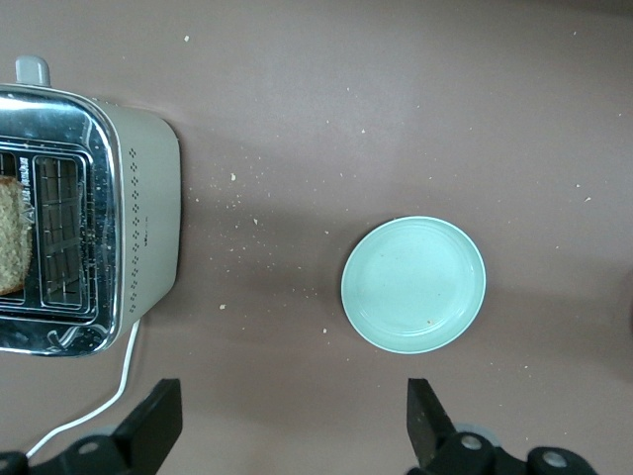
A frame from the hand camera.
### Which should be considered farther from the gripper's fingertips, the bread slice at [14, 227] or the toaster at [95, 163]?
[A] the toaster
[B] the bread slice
B

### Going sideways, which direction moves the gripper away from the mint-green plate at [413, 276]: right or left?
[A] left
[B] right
A

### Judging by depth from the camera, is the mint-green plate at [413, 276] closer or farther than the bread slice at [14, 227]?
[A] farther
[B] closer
A

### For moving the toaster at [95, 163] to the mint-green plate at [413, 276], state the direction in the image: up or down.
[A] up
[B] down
B

